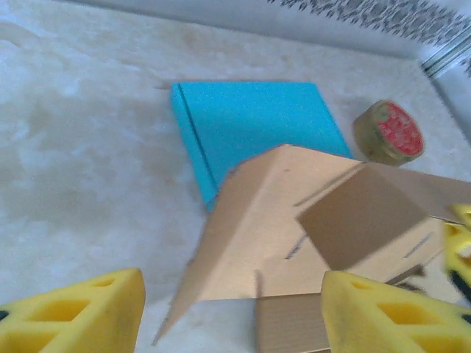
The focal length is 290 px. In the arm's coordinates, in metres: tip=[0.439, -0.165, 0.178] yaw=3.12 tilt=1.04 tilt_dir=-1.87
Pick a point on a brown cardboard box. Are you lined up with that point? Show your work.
Brown cardboard box: pixel (369, 217)
Spot straight below the gripper: (143, 318)
Error right in the image: about 0.084 m
Error up in the image: about 0.043 m
Image right, in the arm's axes = (cos(yaw), sin(yaw)) = (cos(3.12), sin(3.12)) = (-1.000, 0.022)
Image up, in the arm's axes = (-sin(yaw), cos(yaw)) = (-0.022, -1.000)
Move = error right * image right + error up * image up = 0.084 * (-1.000, 0.022) + 0.043 * (-0.022, -1.000) = (-0.085, -0.041) m
New position = tip + move = (0.439, -0.165) + (-0.085, -0.041) = (0.354, -0.206) m
Distance to move = sqrt((-0.085)^2 + (-0.041)^2) = 0.094 m
Lined up (within 0.02 m)? 0.094 >= 0.02, so no
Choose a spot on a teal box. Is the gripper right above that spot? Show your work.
Teal box: pixel (231, 121)
Spot straight below the gripper: (143, 318)
Error right in the image: about 0.054 m
Error up in the image: about 0.184 m
Image right, in the arm's axes = (cos(yaw), sin(yaw)) = (cos(3.12), sin(3.12)) = (-1.000, 0.022)
Image up, in the arm's axes = (-sin(yaw), cos(yaw)) = (-0.022, -1.000)
Move = error right * image right + error up * image up = 0.054 * (-1.000, 0.022) + 0.184 * (-0.022, -1.000) = (-0.058, -0.183) m
New position = tip + move = (0.439, -0.165) + (-0.058, -0.183) = (0.381, -0.348) m
Distance to move = sqrt((-0.058)^2 + (-0.183)^2) = 0.192 m
Lined up (within 0.02 m)? 0.192 >= 0.02, so no
